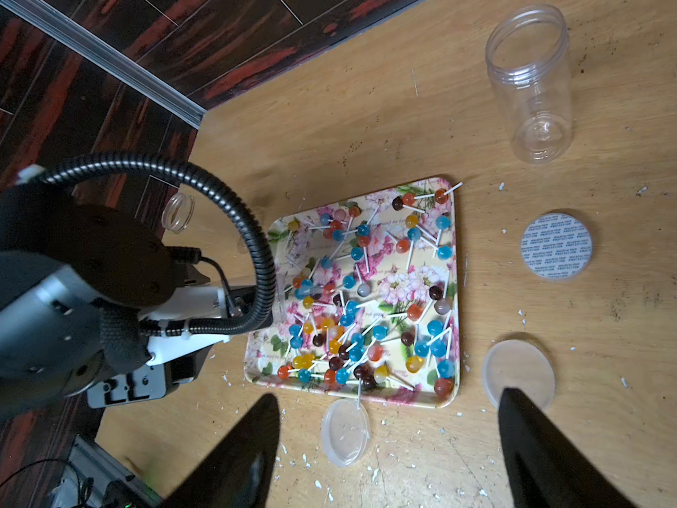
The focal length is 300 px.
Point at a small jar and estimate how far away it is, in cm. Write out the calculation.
Pixel: (529, 91)
Edge pixels: (525, 7), (532, 162)
Apparent size = sqrt((532 - 525)^2 + (162 - 7)^2) = 155 px
Real size ≈ 12.0 cm
Distance from the camera = focal length * real size / apparent size = 300 * 12.0 / 155 = 23.2 cm
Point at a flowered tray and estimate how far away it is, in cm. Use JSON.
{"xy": [400, 282], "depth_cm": 32.7}
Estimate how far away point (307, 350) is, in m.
0.37
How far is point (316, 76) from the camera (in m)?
0.55
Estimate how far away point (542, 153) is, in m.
0.28
